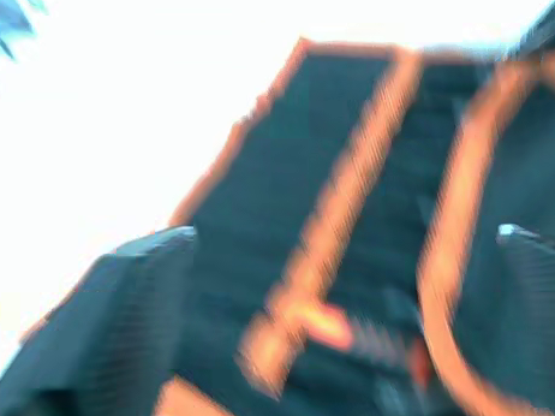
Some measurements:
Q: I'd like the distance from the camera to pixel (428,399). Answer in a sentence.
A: That's 12.9 cm.
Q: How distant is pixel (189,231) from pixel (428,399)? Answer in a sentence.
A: I'd say 8.1 cm.
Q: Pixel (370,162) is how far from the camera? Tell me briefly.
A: Depth: 19.0 cm.
